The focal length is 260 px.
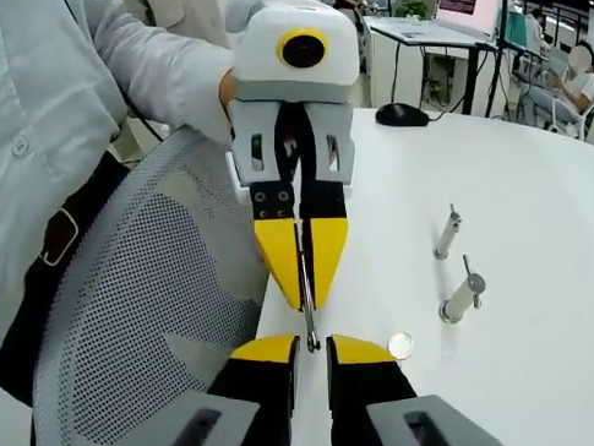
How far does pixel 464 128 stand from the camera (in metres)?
0.44

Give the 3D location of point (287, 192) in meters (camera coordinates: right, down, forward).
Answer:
(-0.005, -0.016, 0.135)

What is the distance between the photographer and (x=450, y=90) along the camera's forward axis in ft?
6.46

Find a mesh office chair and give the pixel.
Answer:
(137, 333)

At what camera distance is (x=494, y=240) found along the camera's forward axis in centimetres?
26.1

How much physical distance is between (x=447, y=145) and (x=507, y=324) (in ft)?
1.09

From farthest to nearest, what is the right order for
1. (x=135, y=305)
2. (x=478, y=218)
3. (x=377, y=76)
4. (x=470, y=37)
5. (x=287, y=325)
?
(x=377, y=76), (x=470, y=37), (x=478, y=218), (x=287, y=325), (x=135, y=305)

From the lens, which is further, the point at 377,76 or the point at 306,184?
the point at 377,76

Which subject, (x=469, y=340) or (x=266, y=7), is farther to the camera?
(x=469, y=340)

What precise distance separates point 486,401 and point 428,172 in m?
0.33

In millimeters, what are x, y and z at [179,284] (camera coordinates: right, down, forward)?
(-110, 58, 221)

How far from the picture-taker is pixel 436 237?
0.28 metres

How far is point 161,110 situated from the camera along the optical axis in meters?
0.25

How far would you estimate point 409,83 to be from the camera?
1.50 metres

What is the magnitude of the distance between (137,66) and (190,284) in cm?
25.3

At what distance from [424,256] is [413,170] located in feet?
0.52

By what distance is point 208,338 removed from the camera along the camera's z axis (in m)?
0.23

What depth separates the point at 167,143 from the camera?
0.780ft
